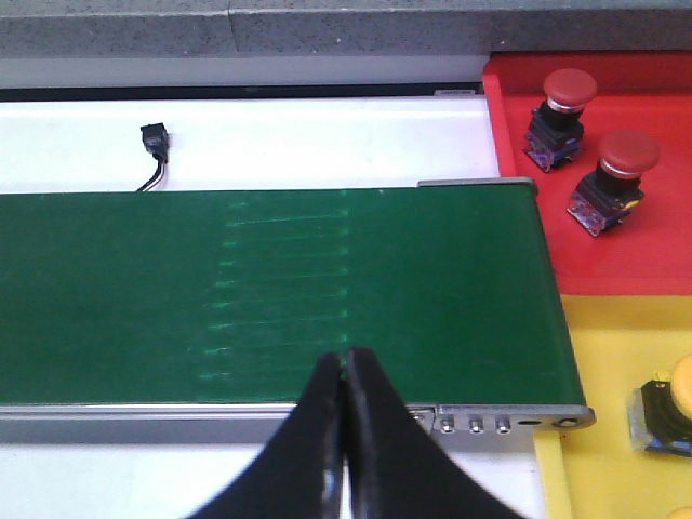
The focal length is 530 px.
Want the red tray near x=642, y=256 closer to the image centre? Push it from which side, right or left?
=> right
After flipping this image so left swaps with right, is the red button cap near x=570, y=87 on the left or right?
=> left
